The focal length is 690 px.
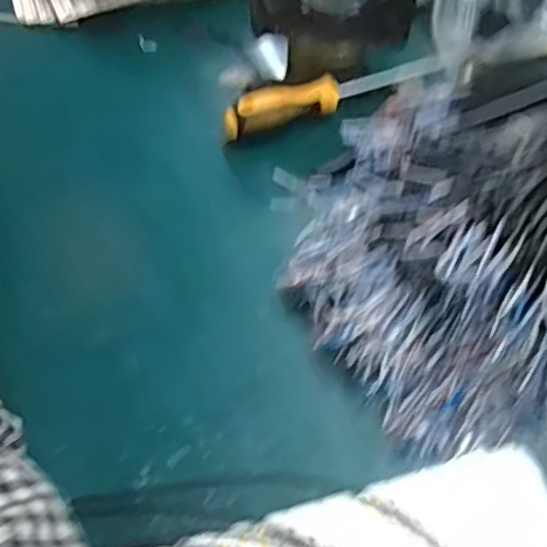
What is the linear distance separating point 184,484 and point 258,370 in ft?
0.28

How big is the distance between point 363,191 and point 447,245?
66 mm

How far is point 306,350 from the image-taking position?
432 millimetres

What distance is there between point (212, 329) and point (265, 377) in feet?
0.16

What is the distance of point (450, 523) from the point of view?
34.0 centimetres

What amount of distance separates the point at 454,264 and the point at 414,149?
0.09 meters

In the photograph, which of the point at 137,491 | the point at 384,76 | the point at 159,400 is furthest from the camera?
the point at 384,76

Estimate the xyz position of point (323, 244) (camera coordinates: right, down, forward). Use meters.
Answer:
(0.031, -0.018, 0.431)

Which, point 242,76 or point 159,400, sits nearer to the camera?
point 159,400

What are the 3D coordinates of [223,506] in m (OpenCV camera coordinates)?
(-0.027, 0.125, 0.364)

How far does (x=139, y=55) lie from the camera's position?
1.887 ft

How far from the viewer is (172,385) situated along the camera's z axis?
414mm

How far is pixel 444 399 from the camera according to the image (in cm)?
38.8

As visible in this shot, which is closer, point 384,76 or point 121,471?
point 121,471

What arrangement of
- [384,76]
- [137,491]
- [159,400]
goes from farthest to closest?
[384,76] → [159,400] → [137,491]

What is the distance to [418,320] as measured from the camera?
0.40 m

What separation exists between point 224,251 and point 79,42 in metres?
0.24

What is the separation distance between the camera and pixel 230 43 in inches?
22.33

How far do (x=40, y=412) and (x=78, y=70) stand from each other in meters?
0.30

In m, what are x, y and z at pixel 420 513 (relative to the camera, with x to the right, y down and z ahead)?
(0.074, 0.121, 0.342)

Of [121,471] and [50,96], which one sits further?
[50,96]

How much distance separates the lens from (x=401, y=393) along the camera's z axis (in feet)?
1.30

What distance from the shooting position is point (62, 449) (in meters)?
0.39
